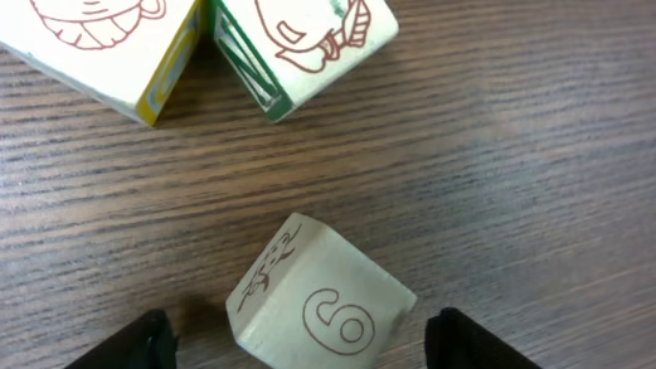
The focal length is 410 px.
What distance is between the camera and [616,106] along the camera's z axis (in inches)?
5.76

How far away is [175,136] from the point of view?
0.103 metres

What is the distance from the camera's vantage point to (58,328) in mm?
96

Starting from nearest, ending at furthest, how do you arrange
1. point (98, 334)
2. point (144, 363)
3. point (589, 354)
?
point (144, 363) < point (98, 334) < point (589, 354)

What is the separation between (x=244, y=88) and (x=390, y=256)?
0.064 metres

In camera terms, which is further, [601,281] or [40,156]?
[601,281]

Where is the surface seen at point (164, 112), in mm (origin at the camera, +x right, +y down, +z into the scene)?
(-42, -18, 102)

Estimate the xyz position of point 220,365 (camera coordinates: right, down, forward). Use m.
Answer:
(-0.029, 0.049, 0.108)

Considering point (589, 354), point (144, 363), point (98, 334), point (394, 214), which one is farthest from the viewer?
point (589, 354)

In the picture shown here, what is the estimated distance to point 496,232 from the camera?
0.133 metres

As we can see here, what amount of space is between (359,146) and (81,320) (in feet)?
0.282

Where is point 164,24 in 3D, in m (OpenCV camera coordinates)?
(-0.031, -0.030, 0.075)

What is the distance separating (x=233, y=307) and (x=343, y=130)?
0.056 metres

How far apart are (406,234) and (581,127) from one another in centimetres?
7.4

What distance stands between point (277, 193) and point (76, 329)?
0.061 m

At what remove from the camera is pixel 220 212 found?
0.107 metres

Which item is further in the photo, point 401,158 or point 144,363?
point 401,158

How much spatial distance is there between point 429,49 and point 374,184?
0.145 feet

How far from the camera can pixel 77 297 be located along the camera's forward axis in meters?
0.097

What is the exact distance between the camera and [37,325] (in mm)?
95

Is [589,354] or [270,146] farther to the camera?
[589,354]

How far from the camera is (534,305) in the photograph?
0.138 meters

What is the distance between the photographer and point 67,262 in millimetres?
96
